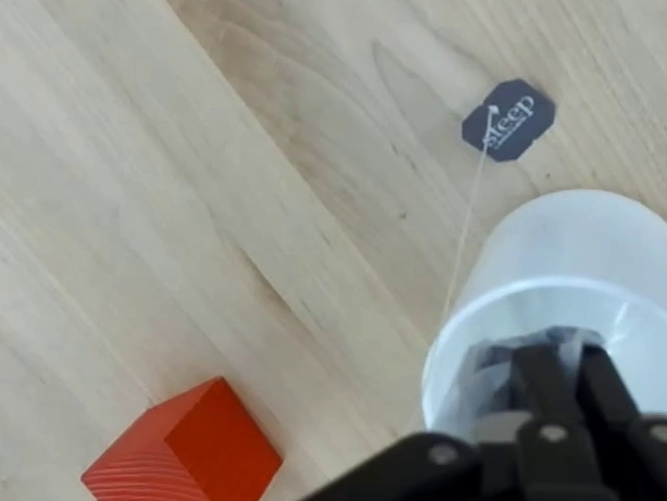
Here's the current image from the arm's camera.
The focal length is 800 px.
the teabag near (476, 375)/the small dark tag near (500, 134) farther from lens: the small dark tag
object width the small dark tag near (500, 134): 2.7 cm
